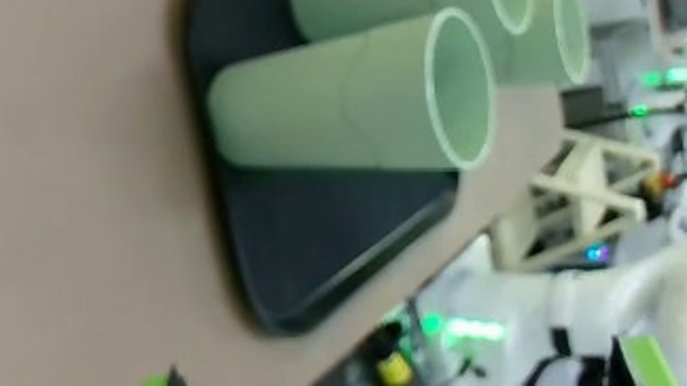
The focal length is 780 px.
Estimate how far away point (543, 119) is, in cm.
102.7
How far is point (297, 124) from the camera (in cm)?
43.2
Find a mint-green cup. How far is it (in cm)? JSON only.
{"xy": [395, 96], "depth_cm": 39.0}
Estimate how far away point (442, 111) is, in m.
0.46
